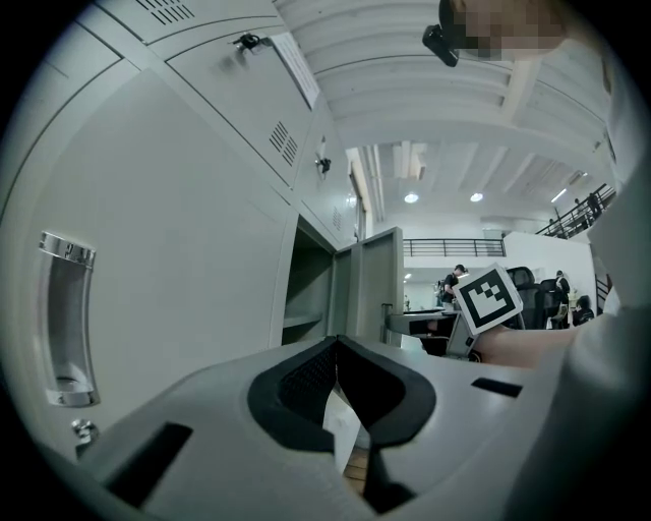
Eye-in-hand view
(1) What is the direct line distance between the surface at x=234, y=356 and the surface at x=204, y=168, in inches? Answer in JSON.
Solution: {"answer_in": 8.1}
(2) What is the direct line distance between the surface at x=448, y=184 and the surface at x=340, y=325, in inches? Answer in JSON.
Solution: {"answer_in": 236.9}
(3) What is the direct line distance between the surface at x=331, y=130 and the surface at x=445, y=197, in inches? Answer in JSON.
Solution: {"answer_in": 252.4}
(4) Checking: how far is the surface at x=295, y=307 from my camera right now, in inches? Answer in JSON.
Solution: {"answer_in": 21.9}
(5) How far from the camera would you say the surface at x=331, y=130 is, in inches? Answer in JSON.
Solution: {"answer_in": 17.0}
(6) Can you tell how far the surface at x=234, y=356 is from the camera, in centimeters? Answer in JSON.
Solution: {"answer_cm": 14.6}
